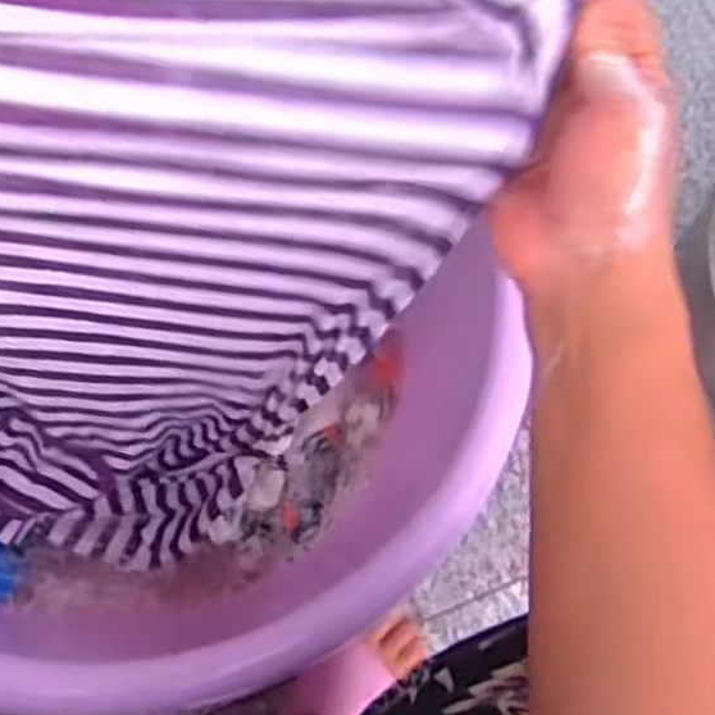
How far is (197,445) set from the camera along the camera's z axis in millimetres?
605

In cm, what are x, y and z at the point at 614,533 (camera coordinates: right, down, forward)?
(8.2, 5.8, 32.7)

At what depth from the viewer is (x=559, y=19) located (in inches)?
13.58

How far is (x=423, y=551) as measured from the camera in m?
0.568

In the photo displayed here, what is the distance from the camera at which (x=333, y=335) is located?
45.9cm

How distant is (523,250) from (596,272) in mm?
30

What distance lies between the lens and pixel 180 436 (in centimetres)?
62.1

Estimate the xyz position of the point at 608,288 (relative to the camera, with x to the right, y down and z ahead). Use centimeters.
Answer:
(8.5, -2.5, 33.8)

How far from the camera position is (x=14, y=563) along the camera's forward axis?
2.071ft

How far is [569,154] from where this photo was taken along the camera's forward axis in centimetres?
34.6

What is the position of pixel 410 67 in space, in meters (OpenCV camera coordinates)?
(0.017, -0.105, 0.330)

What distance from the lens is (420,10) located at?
1.070 feet

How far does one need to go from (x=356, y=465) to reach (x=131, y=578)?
0.619 feet

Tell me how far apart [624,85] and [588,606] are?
7.09 inches

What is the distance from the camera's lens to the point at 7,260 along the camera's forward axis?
14.71 inches
